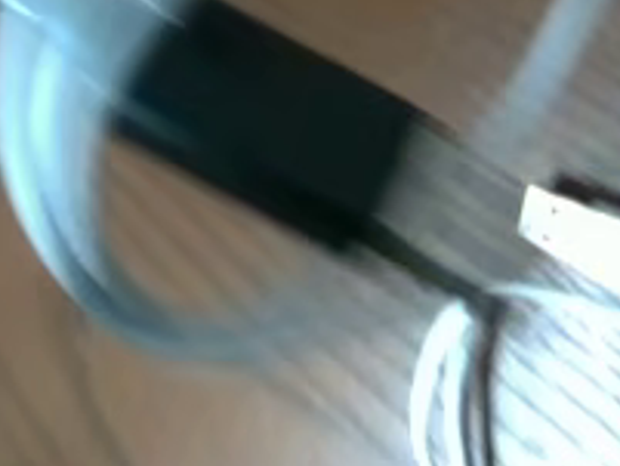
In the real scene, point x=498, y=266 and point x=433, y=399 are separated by 0.036 metres, point to point.
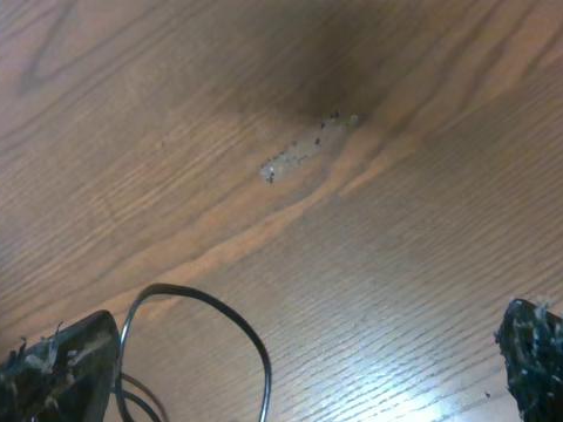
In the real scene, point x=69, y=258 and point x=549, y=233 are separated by 0.368 metres, point to point.
